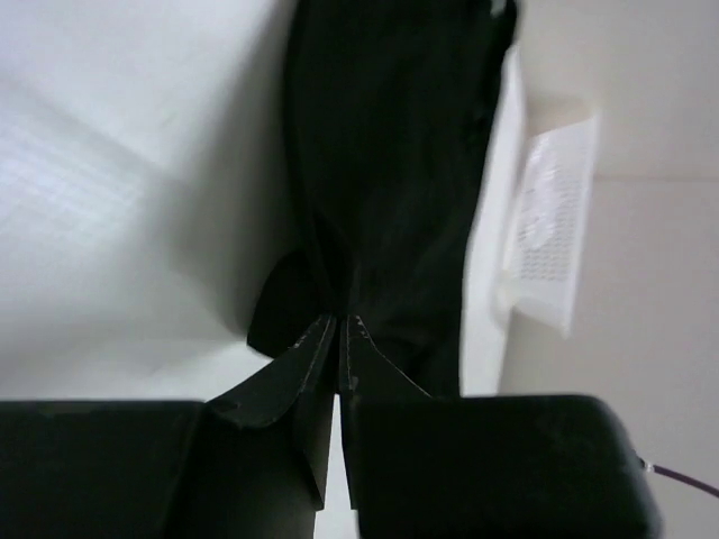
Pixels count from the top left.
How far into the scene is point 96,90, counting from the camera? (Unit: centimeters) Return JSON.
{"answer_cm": 13.0}
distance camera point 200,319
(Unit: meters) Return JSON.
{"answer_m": 0.177}
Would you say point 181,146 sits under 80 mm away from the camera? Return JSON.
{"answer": false}
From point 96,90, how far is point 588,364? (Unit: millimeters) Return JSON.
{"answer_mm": 872}
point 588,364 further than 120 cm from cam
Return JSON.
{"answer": false}
